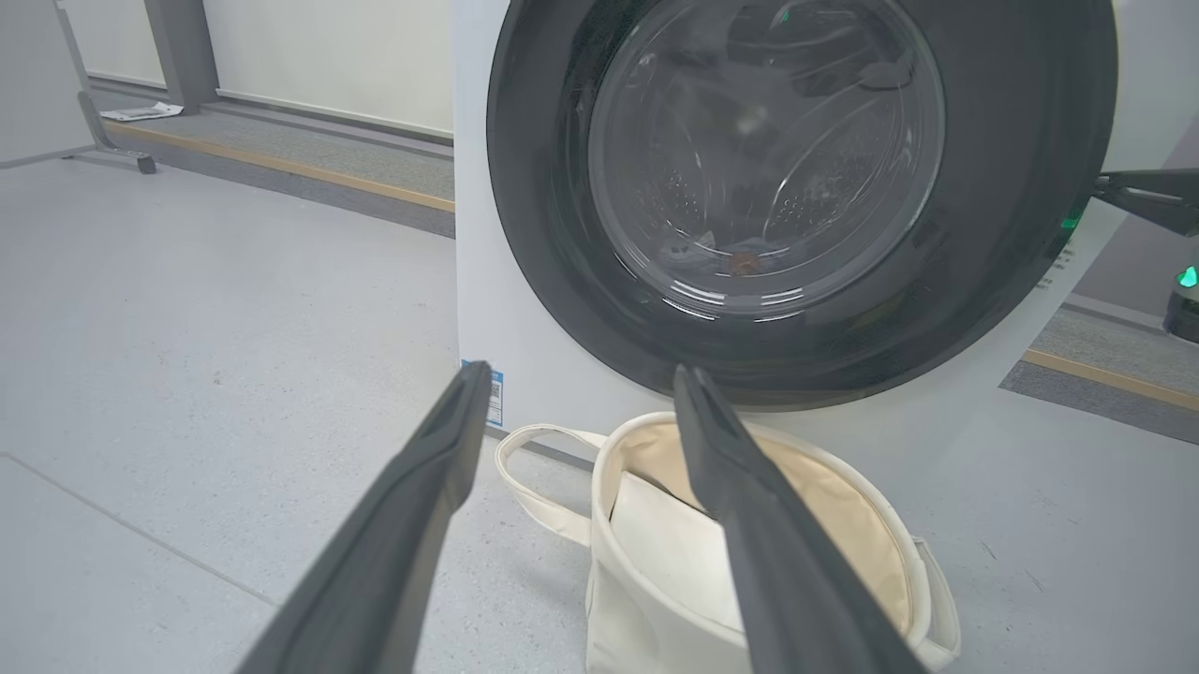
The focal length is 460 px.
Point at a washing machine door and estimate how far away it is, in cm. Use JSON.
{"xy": [993, 244], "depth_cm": 34.2}
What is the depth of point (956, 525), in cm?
69.3
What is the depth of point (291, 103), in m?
1.840
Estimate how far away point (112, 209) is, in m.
1.293
